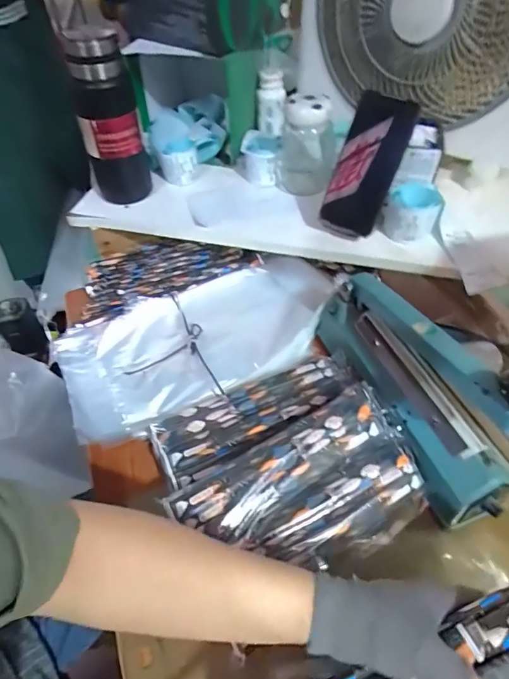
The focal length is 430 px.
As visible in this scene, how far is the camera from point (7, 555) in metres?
0.26

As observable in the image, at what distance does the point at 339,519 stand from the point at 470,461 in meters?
0.14

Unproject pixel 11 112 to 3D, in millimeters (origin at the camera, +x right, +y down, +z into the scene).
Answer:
(-459, -429, 812)

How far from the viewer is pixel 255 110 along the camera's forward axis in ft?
2.51

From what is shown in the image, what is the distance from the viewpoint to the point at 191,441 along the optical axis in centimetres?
48.9

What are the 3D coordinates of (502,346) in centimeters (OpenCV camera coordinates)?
(30.2, 0.8, 52.3)

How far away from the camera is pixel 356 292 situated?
0.55 m

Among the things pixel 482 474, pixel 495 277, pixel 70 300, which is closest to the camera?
pixel 482 474

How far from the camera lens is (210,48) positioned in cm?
63.7

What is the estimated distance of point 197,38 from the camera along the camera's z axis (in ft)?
1.99

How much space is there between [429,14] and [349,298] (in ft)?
1.26

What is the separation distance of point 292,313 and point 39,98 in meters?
0.62

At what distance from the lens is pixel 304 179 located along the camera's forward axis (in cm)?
70.1

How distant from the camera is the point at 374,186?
0.58m

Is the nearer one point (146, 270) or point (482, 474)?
point (482, 474)

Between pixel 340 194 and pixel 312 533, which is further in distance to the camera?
pixel 340 194

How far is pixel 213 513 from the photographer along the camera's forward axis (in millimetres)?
421

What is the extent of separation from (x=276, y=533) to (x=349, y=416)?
14.6cm

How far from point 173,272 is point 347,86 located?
43.0cm

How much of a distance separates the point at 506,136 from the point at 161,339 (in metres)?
0.58

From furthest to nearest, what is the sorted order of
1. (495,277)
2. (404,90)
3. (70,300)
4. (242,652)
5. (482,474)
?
1. (70,300)
2. (404,90)
3. (495,277)
4. (482,474)
5. (242,652)

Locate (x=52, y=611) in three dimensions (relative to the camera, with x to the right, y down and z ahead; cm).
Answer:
(-14.1, 19.0, 30.0)

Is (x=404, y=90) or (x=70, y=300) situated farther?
(x=70, y=300)
